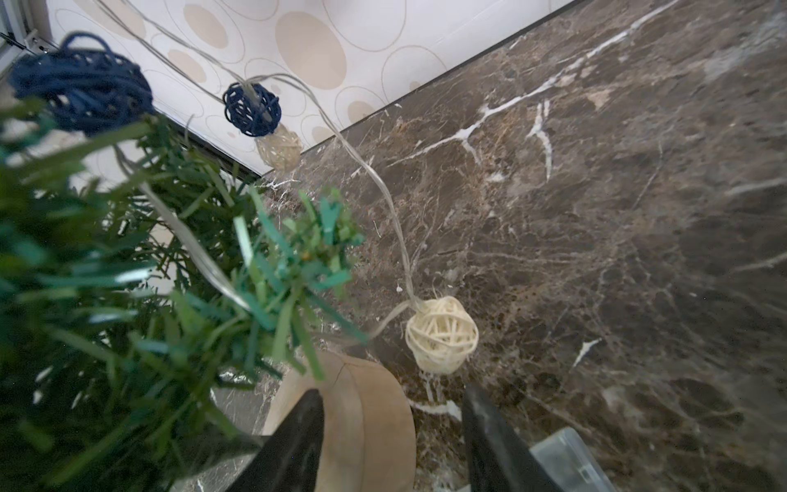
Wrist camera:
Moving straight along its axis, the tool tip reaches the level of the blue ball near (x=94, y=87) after 3 centimetres.
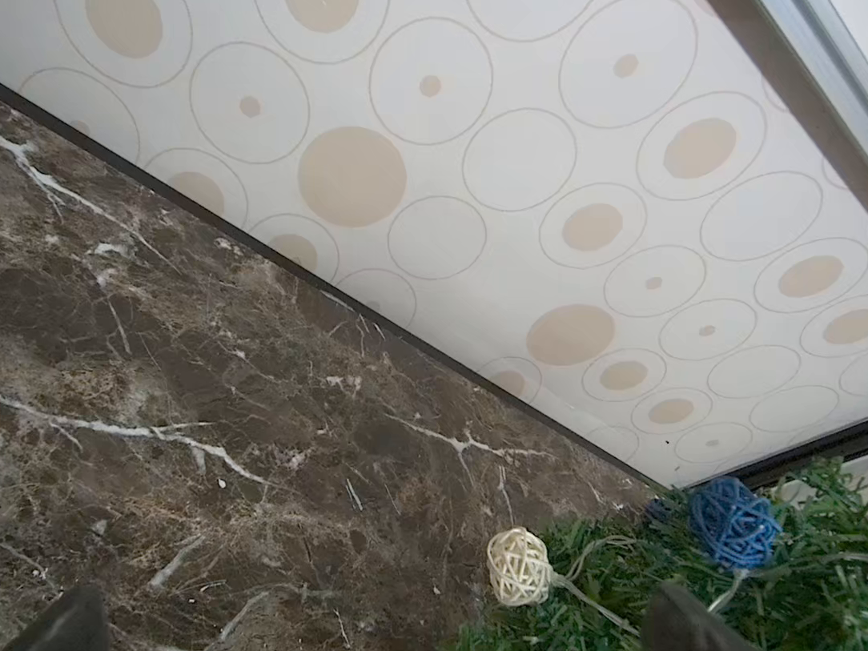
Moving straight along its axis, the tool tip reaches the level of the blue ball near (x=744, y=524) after 9 centimetres.
